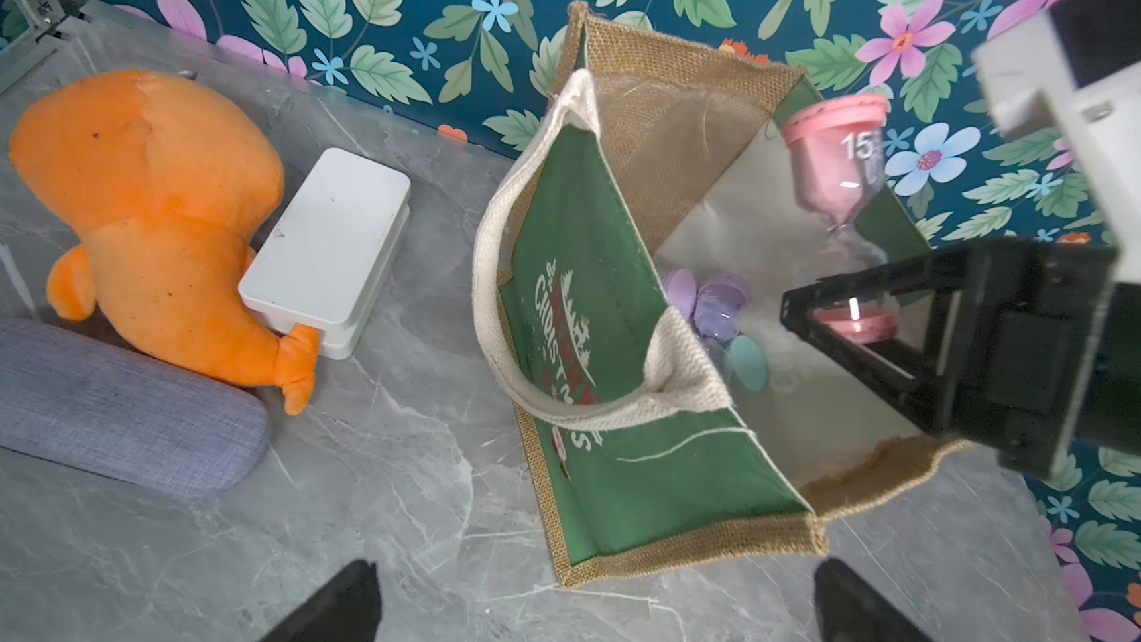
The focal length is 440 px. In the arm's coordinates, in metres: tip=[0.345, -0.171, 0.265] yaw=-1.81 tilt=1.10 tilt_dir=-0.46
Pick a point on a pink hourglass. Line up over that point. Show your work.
Pink hourglass: pixel (839, 163)
Spot straight below the gripper: (450, 622)
Offset right in the image ~ 0.109 m
Offset up in the image ~ 0.164 m
Image right, in the arm's axes = (cos(yaw), sin(yaw)) = (cos(-1.81), sin(-1.81)) = (-0.237, -0.972)
Image up, in the arm's axes = (-sin(yaw), cos(yaw)) = (0.972, -0.237)
Move = offset right * image right + offset up * image up = 0.109 * (-0.237, -0.972) + 0.164 * (0.972, -0.237) = (0.134, -0.145) m
Target = tip + move = (0.345, -0.171) + (0.134, -0.145) = (0.479, -0.316) m
Length of the move = sqrt(0.134**2 + (-0.145)**2) = 0.197 m
Lined up already (within 0.02 m)? 0.197 >= 0.02, so no
